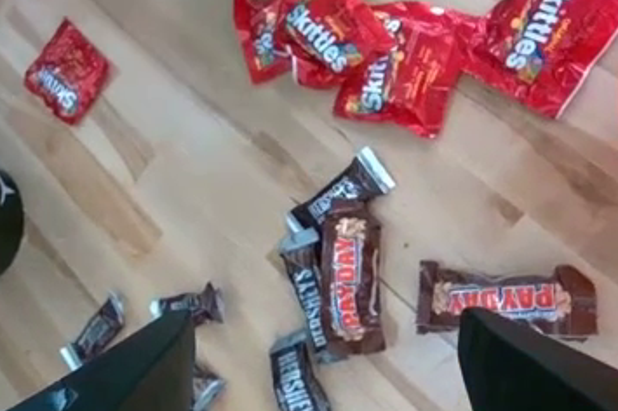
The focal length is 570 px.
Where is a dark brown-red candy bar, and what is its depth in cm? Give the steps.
Location: (544, 300)
Edges: (418, 298), (596, 302)
Span in the image = √((596 - 418)² + (302 - 298)²) = 178 px
Real span ≈ 9.4 cm
Distance from the camera = focal length × real span / span in the image = 570 × 9.4 / 178 = 30.1 cm
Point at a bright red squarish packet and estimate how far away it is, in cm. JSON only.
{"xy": [544, 37], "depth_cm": 31.4}
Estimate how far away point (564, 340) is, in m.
0.30
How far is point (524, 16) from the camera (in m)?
0.32
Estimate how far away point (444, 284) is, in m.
0.33
